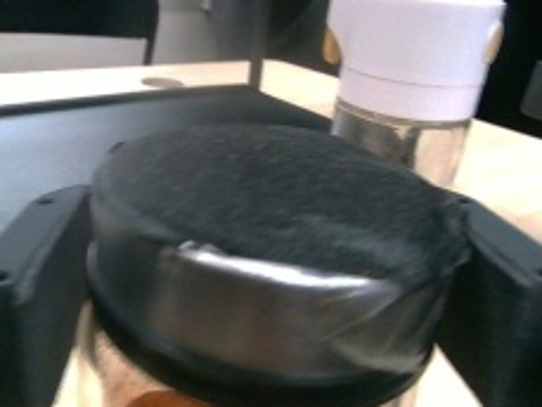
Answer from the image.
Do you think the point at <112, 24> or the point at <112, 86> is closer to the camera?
the point at <112, 86>

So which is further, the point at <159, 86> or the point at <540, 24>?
the point at <540, 24>

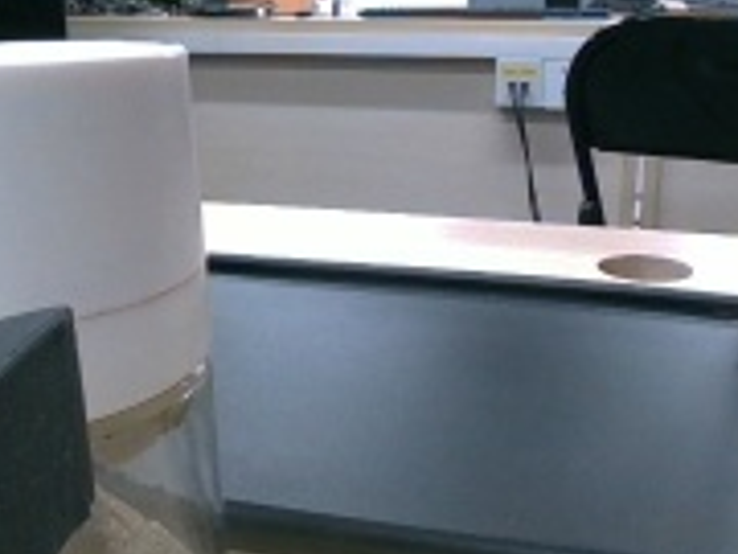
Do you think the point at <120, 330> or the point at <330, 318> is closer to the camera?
the point at <120, 330>

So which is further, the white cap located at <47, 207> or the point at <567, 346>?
the point at <567, 346>

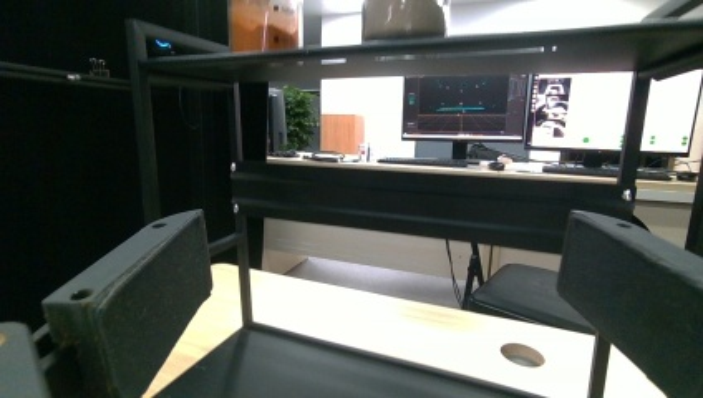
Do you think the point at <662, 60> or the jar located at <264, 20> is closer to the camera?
the point at <662, 60>

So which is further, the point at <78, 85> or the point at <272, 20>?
the point at <78, 85>

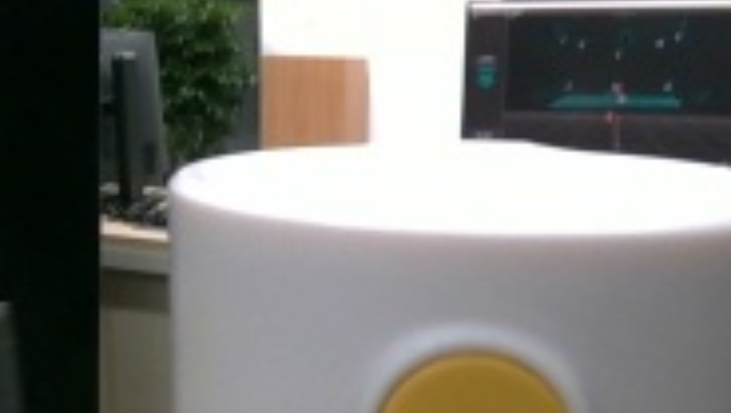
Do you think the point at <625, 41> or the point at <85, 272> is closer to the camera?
the point at <85, 272>

